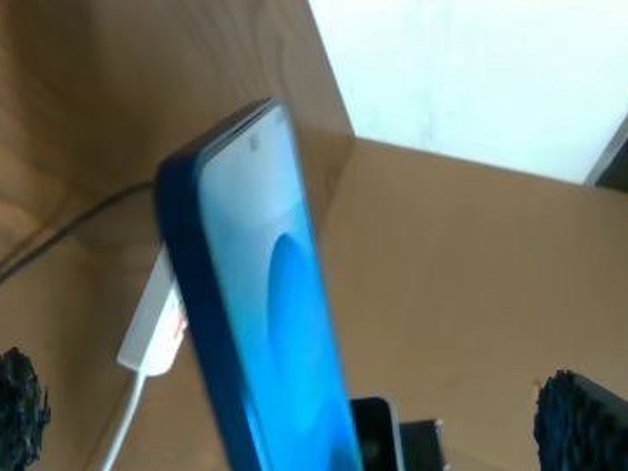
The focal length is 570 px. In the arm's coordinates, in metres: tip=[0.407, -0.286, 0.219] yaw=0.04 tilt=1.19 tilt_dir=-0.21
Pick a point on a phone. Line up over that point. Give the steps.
Phone: at (229, 187)
Going straight down, the gripper lands at: (242, 385)
Offset right in the image ≈ 0.022 m, ignoring height (the point only appears left of the landing spot because of the viewpoint)
Offset up in the image ≈ 0.024 m
Image right, in the arm's axes = (cos(yaw), sin(yaw)) = (cos(0.04), sin(0.04)) = (0.999, 0.040)
Image up, in the arm's axes = (-sin(yaw), cos(yaw)) = (-0.040, 0.999)
Move = offset right × image right + offset up × image up = 0.022 × (0.999, 0.040) + 0.024 × (-0.040, 0.999) = (0.021, 0.025) m
Goal = tip + move = (0.407, -0.286) + (0.021, 0.025) = (0.428, -0.261) m
Distance to move = √(0.021² + 0.025²) = 0.033 m
Already lined up (within 0.02 m)? 0.033 ≥ 0.02, so no
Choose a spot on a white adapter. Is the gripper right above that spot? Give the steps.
White adapter: at (156, 334)
Going straight down, the gripper lands at: (242, 385)
Offset right in the image ≈ 0.178 m, ignoring height (the point only appears left of the landing spot because of the viewpoint)
Offset up in the image ≈ -0.289 m, ignoring height (the point only appears above the landing spot because of the viewpoint)
Image right, in the arm's axes = (cos(yaw), sin(yaw)) = (cos(0.04), sin(0.04)) = (0.999, 0.040)
Image up, in the arm's axes = (-sin(yaw), cos(yaw)) = (-0.040, 0.999)
Move = offset right × image right + offset up × image up = 0.178 × (0.999, 0.040) + (-0.289) × (-0.040, 0.999) = (0.189, -0.282) m
Goal = tip + move = (0.407, -0.286) + (0.189, -0.282) = (0.596, -0.568) m
Distance to move = √(0.189² + (-0.282)²) = 0.339 m
Lined up (within 0.02 m)? 0.339 ≥ 0.02, so no
